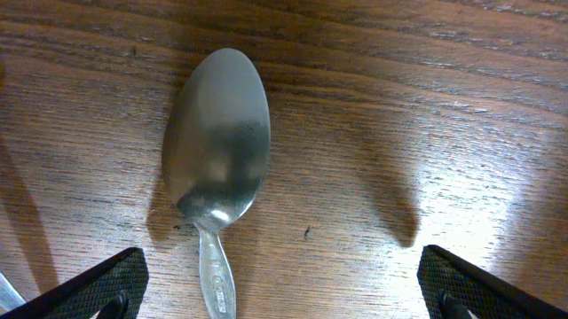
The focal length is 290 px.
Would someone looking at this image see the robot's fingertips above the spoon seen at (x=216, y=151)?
No.

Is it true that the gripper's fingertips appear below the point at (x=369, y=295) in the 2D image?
No.

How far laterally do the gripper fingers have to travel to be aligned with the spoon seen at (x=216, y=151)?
1.7 cm left.

